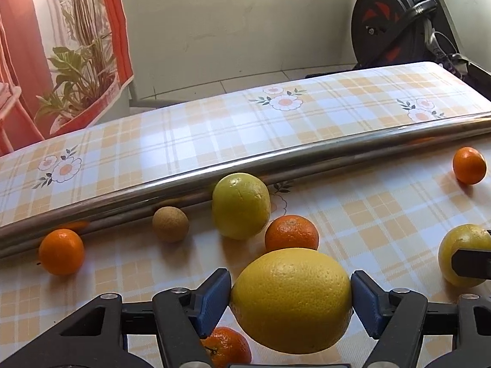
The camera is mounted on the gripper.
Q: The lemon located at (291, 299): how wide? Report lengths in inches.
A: That'd be about 2.0in.
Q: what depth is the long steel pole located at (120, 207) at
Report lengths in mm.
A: 228mm or so.
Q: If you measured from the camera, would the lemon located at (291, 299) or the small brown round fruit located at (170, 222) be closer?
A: Pretty sure it's the lemon.
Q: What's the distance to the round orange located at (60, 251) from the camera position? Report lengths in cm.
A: 19.1cm.
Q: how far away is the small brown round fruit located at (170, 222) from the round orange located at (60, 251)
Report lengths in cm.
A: About 9.0cm.
